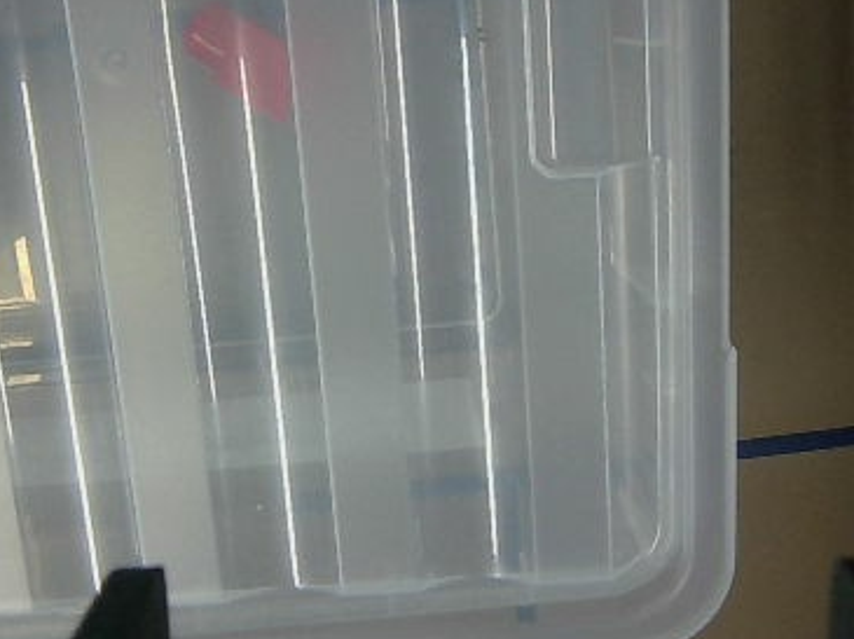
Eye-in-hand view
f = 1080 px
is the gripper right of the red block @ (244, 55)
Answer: yes
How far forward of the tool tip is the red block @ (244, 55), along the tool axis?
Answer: The red block @ (244, 55) is 23.4 centimeters ahead.
